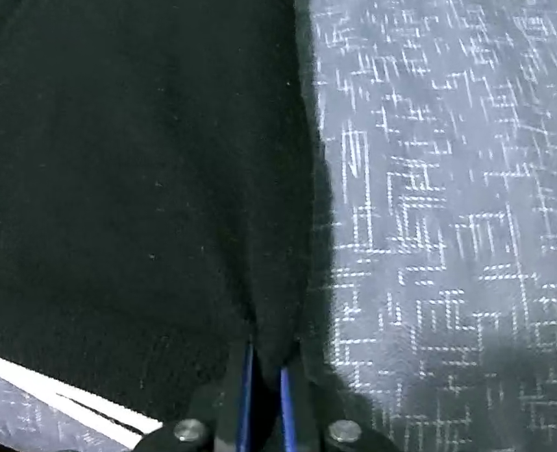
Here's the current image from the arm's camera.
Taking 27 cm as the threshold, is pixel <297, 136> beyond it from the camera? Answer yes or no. No
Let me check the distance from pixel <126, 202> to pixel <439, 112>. Roughly 13.9 cm
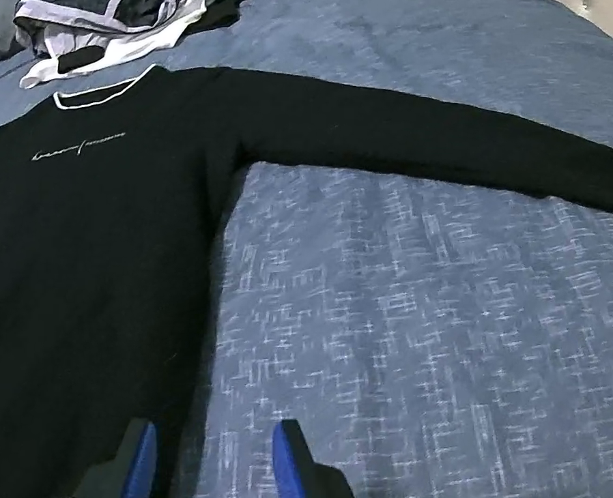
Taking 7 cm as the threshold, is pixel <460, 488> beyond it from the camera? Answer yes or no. Yes
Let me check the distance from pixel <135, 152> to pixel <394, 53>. Roughly 35.4 cm
